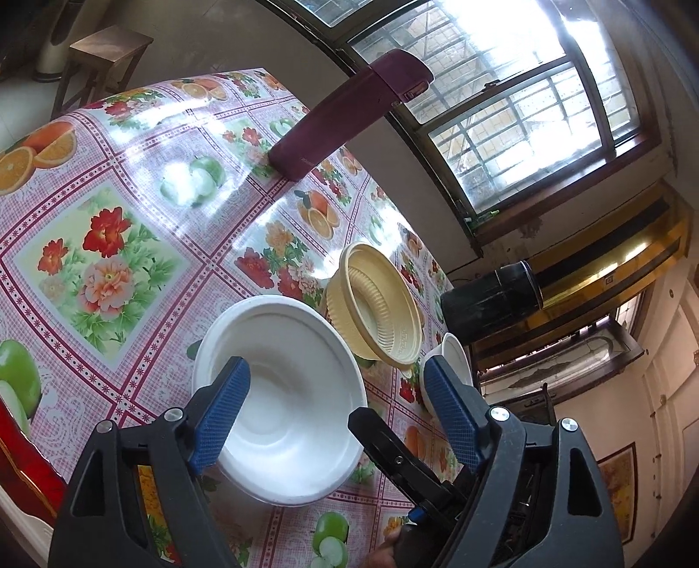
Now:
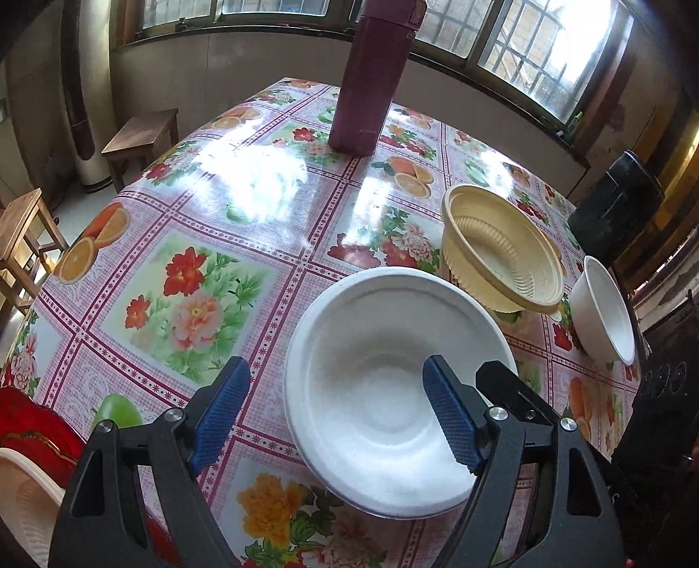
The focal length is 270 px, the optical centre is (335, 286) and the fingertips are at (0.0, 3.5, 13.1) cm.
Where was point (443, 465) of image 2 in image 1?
[300, 468]
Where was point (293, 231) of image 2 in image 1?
[211, 230]
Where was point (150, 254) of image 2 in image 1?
[81, 198]
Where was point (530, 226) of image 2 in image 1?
[406, 294]
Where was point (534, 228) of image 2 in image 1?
[408, 296]
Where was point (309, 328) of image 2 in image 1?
[220, 333]
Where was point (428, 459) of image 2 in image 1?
[288, 461]
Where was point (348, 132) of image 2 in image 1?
[292, 155]
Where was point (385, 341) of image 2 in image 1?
[265, 356]
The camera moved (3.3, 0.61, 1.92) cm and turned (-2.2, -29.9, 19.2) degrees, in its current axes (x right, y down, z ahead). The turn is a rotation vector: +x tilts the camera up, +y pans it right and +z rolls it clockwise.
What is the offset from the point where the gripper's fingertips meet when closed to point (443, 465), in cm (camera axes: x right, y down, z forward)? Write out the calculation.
Match in image 1: (300, 468)
Lens distortion: too large to triangulate
Depth by eye ≈ 11.1 cm
Right of the camera ≈ 5.7 cm
Down from the camera ≈ 9.4 cm
From the fingertips = (right, down, depth) − fingertips = (5.7, 9.4, 11.1) − (0.0, 3.5, 13.1) = (5.7, 5.9, -2.0) cm
Would the fingertips close on that exact spot? no
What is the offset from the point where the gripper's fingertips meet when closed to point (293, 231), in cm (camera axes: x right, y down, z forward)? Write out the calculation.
Match in image 1: (211, 230)
Lens distortion: too large to triangulate
Depth by eye ≈ 20.8 cm
Right of the camera = (x − centre x) × depth ÷ focal length = (293 − 335) × 20.8 ÷ 270 = -3.2 cm
Down from the camera = (y − centre y) × depth ÷ focal length = (231 − 286) × 20.8 ÷ 270 = -4.2 cm
From the fingertips = (right, down, depth) − fingertips = (-3.2, -4.2, 20.8) − (0.0, 3.5, 13.1) = (-3.2, -7.7, 7.7) cm
Would the fingertips close on that exact spot? no
